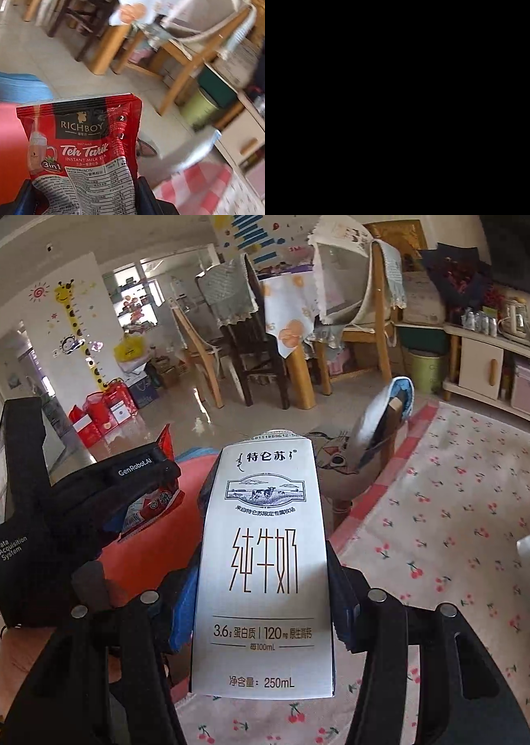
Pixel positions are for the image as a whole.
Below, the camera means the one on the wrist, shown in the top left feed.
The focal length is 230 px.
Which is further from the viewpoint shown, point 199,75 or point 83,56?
point 199,75

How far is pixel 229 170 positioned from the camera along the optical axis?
0.45m

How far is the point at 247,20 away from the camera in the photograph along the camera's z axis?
1049 mm

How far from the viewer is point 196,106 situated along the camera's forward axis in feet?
5.03

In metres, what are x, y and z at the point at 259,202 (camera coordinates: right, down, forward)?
(0.880, 0.588, 1.220)

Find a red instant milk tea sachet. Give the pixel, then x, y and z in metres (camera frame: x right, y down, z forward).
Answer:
[84, 158], at (-0.023, 0.025, 0.107)

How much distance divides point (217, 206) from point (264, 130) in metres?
1.14

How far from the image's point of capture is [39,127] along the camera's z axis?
11.0cm

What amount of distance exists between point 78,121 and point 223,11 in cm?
126.1

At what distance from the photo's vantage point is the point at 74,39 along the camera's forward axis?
5.222ft

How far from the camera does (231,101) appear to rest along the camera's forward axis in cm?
139.7

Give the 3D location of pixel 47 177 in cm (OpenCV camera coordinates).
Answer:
(-4.0, 3.4, 9.7)

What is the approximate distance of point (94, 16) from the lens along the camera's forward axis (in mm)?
1477

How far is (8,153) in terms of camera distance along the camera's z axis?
0.610 ft

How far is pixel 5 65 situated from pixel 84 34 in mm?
844

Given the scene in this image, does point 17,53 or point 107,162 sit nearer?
point 107,162

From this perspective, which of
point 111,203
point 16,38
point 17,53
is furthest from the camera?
point 16,38

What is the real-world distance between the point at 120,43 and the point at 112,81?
26.4cm
